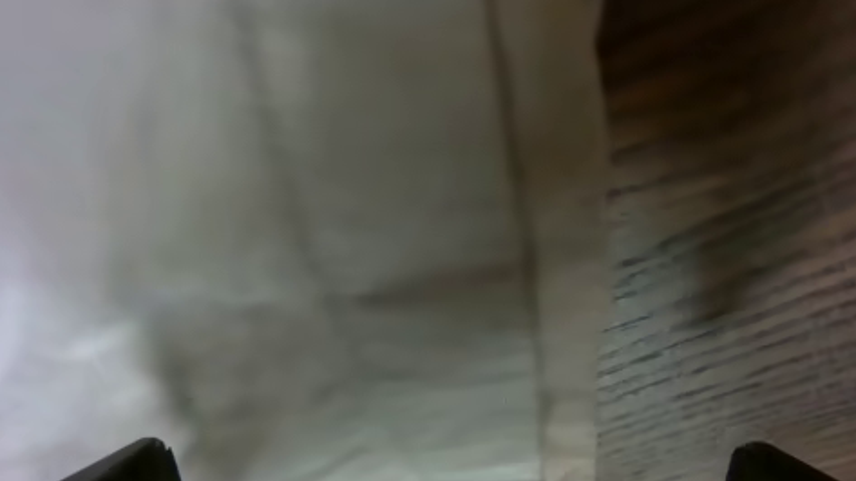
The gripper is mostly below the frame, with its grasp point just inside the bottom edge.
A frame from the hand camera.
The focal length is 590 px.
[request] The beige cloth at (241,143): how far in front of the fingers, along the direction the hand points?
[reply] 4 centimeters
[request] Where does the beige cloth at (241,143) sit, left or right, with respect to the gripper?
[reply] left
